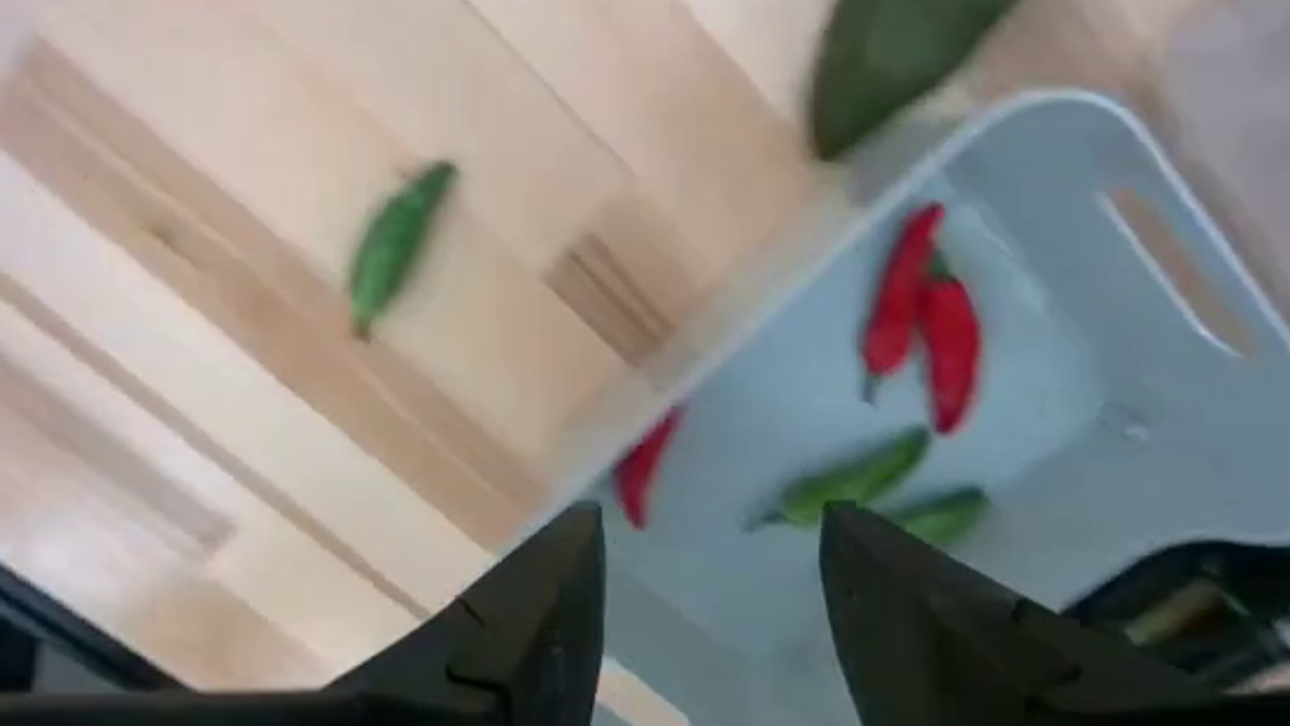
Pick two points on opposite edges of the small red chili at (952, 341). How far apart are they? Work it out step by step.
Real span: about 5.1 cm
Edge pixels: (940, 259), (963, 416)
Apparent span = sqrt((963 - 940)^2 + (416 - 259)^2) = 159 px
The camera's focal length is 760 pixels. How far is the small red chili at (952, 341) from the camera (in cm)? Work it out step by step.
Depth = focal length * real span / apparent span = 760 * 5.1 / 159 = 24.4 cm
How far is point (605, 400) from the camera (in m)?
0.258
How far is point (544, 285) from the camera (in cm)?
24.3
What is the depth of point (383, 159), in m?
0.228
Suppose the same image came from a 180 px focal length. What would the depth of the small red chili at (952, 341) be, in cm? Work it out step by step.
Depth = focal length * real span / apparent span = 180 * 5.1 / 159 = 5.8 cm
